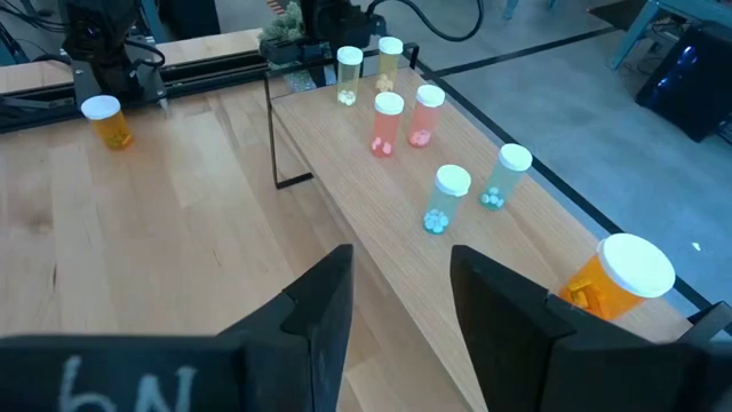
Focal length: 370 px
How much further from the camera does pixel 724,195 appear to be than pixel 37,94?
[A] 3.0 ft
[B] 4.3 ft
[B]
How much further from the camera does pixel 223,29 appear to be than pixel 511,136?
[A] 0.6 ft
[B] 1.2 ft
[B]
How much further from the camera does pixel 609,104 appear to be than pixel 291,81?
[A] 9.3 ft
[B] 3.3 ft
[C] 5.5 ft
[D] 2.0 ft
[C]
